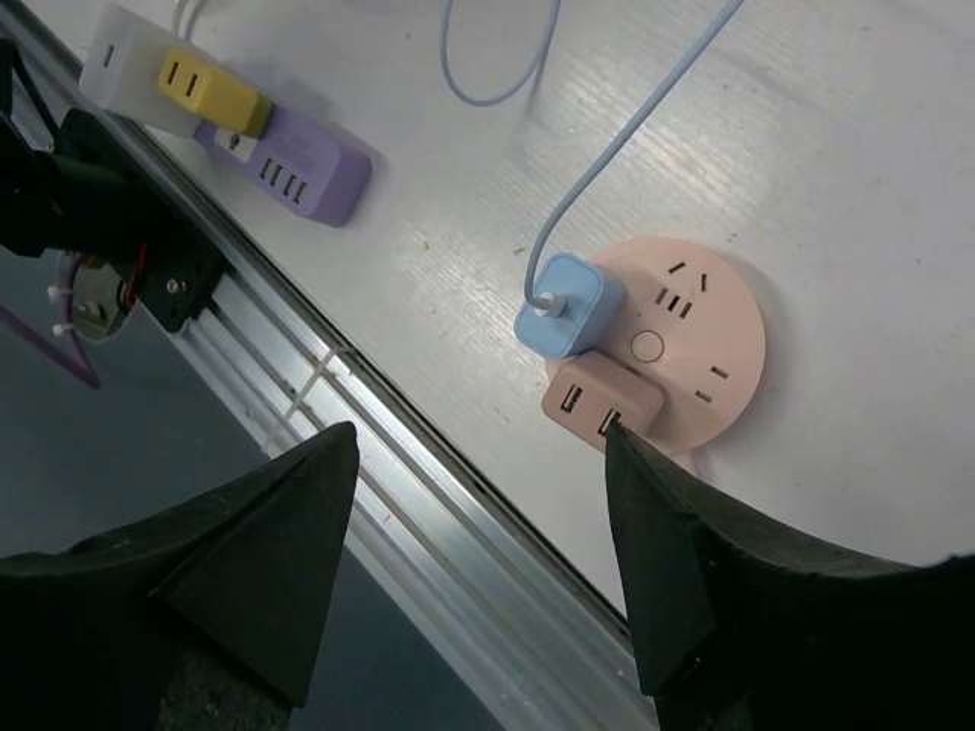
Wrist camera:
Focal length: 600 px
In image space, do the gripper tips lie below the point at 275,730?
Nope.
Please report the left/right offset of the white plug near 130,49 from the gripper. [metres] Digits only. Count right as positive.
-0.20
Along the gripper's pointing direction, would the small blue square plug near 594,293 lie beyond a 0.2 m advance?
Nope.
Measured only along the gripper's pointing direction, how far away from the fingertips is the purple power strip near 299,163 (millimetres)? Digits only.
229
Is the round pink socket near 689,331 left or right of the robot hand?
right
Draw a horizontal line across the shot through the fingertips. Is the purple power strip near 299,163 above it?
Yep.
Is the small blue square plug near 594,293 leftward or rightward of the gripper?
right
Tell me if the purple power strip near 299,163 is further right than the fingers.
Nope.
